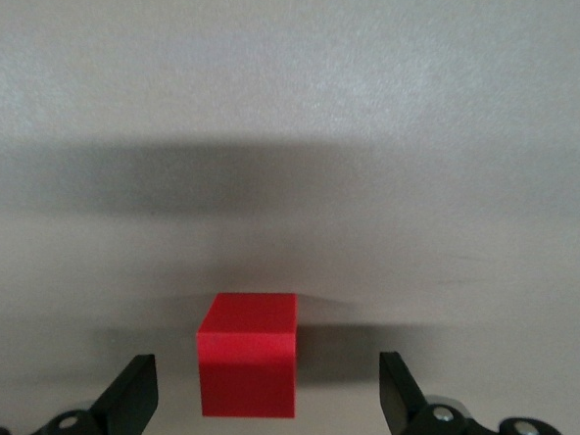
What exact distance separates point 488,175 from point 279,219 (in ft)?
0.276

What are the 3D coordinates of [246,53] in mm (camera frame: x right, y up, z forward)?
(-16, 61, 140)

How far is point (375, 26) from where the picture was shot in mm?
137

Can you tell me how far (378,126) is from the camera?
0.145m

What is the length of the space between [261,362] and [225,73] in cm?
10.6

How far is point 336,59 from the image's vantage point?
14.0 centimetres

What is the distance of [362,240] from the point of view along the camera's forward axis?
0.155m

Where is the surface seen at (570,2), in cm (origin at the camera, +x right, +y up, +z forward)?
(10.0, 7.6, 13.4)

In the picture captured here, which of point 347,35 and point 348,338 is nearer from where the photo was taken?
point 347,35

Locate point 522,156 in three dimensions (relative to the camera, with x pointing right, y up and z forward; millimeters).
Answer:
(91, 24, 146)

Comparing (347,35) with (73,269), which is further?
(73,269)

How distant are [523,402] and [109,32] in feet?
0.765

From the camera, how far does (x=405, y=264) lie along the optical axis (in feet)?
0.514

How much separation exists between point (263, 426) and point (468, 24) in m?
0.190

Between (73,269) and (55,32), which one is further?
(73,269)

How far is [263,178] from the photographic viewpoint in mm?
151

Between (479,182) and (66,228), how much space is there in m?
0.169

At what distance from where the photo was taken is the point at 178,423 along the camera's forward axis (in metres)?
0.177

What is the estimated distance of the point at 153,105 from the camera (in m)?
0.145

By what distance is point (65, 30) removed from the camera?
140 mm

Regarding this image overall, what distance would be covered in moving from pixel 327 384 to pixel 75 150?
146 mm
